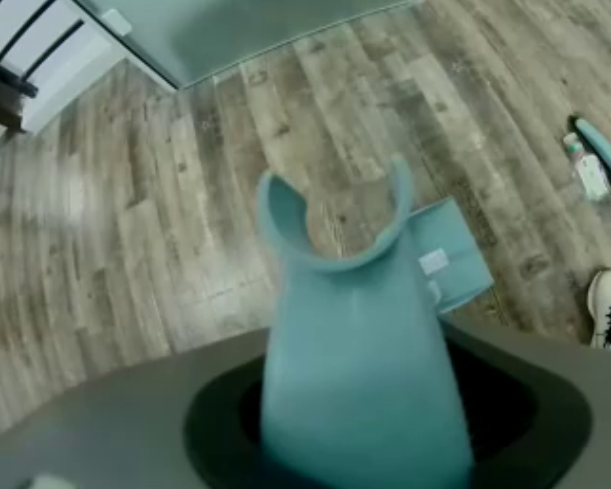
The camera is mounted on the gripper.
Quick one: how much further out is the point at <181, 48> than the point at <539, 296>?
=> The point at <181, 48> is 0.173 meters farther back.
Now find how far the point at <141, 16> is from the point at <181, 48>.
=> I'd say 0.161 meters.
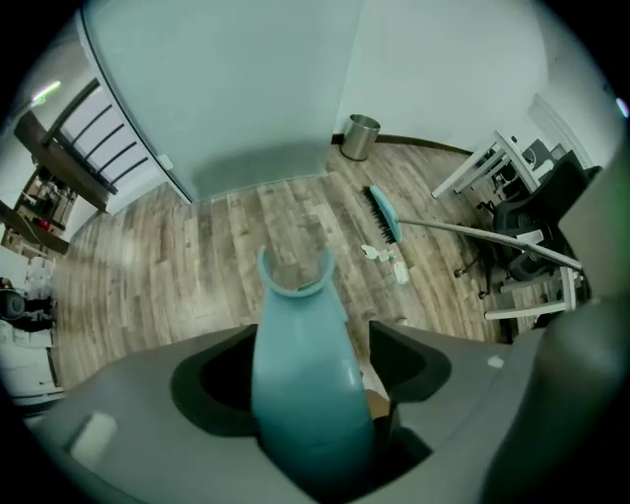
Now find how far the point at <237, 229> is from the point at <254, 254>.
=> I'd say 0.178 meters.
